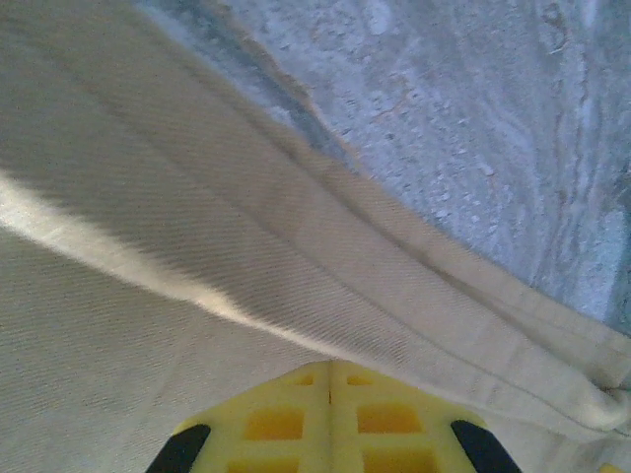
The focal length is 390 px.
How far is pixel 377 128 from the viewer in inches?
5.43

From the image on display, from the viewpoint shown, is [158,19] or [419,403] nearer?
[419,403]

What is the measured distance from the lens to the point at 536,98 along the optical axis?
0.570 feet

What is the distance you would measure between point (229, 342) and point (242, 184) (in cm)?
5.8

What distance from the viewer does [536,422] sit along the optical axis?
0.28m

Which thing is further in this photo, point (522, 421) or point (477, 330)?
point (522, 421)

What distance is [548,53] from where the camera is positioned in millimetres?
168

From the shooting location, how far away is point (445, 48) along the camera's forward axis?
0.14 meters

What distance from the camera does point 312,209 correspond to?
13.2 cm

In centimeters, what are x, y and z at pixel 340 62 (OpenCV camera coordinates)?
(0.6, -5.6, 12.3)

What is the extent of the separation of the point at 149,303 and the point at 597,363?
1.135 ft

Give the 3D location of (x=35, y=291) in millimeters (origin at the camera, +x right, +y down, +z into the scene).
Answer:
(-76, 14, 102)

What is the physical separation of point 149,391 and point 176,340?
2.0 cm

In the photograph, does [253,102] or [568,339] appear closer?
[253,102]

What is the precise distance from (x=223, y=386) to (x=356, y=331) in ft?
0.18

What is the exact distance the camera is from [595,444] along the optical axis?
0.36m

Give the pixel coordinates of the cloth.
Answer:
(148, 197)

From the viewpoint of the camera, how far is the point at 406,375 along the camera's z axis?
0.606 ft
